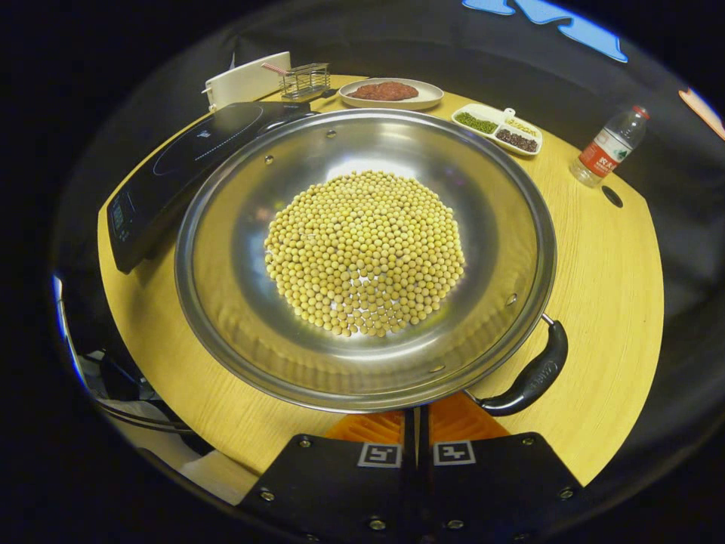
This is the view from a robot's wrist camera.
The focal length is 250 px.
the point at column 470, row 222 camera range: 17.7 centimeters.
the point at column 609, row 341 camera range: 14.8 centimeters.
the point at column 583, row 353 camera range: 14.9 centimeters.
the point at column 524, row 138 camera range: 28.3 centimeters.
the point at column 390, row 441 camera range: 7.1 centimeters.
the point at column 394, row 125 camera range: 18.7 centimeters.
